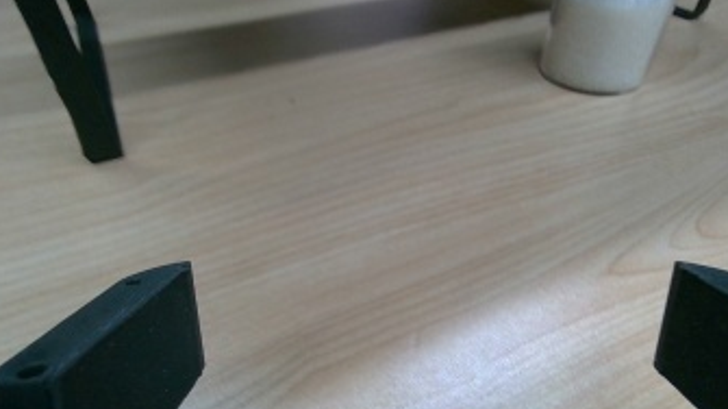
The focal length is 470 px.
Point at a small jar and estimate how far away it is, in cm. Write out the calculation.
Position in the image: (607, 40)
Edges: (550, 23), (656, 46)
Size in the image = sqrt((656 - 550)**2 + (46 - 23)**2) = 108 px
Real size ~ 7.9 cm
Distance from the camera = focal length * real size / size in the image = 470 * 7.9 / 108 = 34.4 cm
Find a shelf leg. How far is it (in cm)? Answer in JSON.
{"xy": [83, 88], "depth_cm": 26.9}
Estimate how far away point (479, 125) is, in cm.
33.7
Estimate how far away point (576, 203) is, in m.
0.272
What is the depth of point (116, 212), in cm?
26.4
